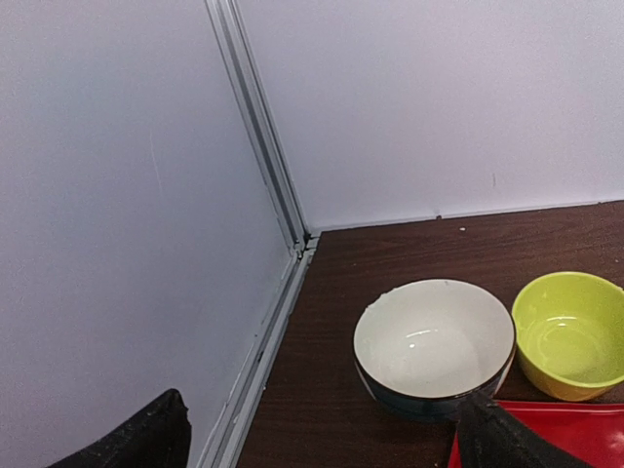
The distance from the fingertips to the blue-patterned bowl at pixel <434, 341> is 183 millimeters.
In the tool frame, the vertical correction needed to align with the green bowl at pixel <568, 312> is 62 millimeters down.
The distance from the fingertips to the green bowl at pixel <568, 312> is 255 millimeters.
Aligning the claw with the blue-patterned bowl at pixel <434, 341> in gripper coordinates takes 90 millimeters to the right and 89 millimeters down.
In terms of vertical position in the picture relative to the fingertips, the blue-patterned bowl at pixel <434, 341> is further up.
